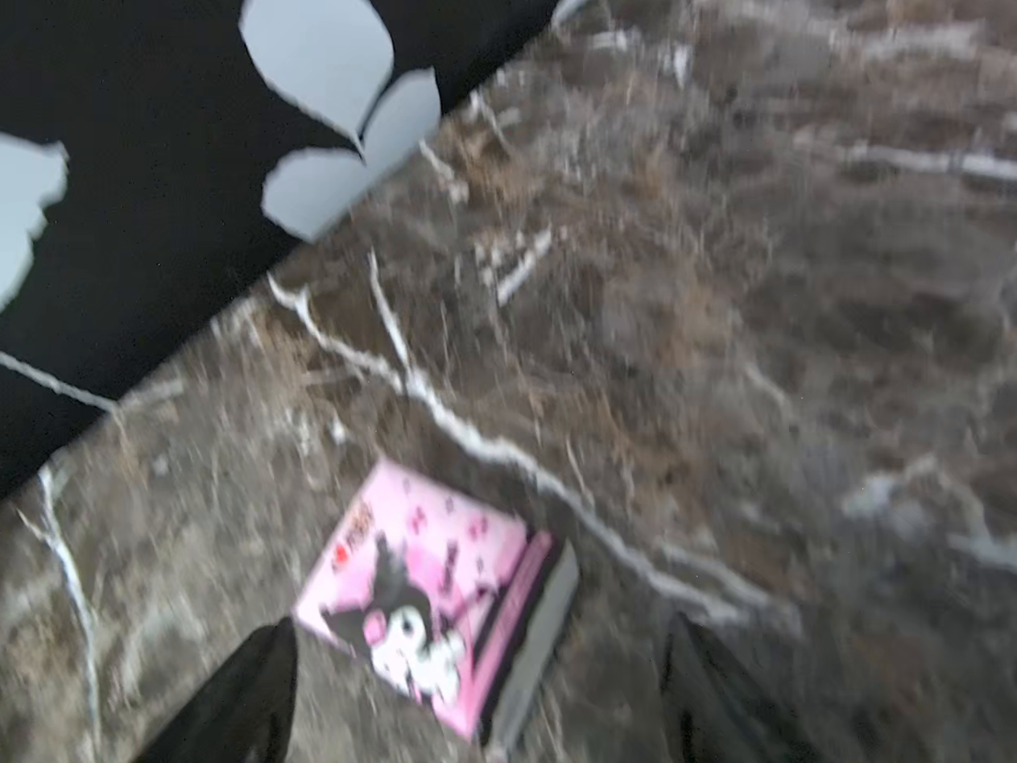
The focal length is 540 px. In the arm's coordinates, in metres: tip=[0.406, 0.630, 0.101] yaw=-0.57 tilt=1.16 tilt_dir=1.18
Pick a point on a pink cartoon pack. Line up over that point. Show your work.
Pink cartoon pack: pixel (440, 592)
Going straight down, the gripper lands at: (579, 702)
Gap right in the image ≈ -0.031 m
Gap up in the image ≈ 0.023 m
Image right, in the arm's axes = (cos(yaw), sin(yaw)) = (cos(-0.57), sin(-0.57)) = (0.842, -0.540)
Image up, in the arm's axes = (-sin(yaw), cos(yaw)) = (0.540, 0.842)
Move = gap right * image right + gap up * image up = -0.031 * (0.842, -0.540) + 0.023 * (0.540, 0.842) = (-0.014, 0.036) m
Target = tip + move = (0.406, 0.630) + (-0.014, 0.036) = (0.392, 0.666) m
Length of the move = sqrt((-0.014)^2 + 0.036^2) = 0.039 m
Lined up before the move (within 0.02 m)? 0.039 >= 0.02, so no
